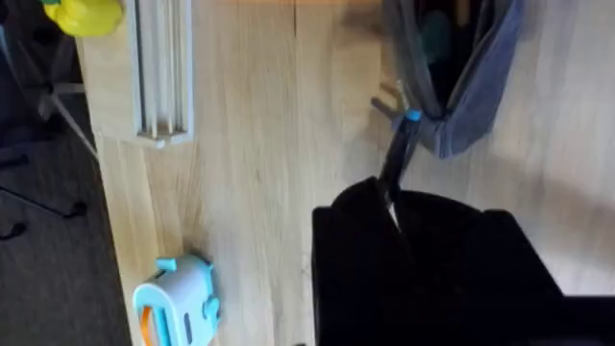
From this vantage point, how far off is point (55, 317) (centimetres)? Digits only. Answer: 216
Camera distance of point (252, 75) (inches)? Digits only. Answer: 16
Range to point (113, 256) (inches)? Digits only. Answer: 73
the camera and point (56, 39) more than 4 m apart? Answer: No.
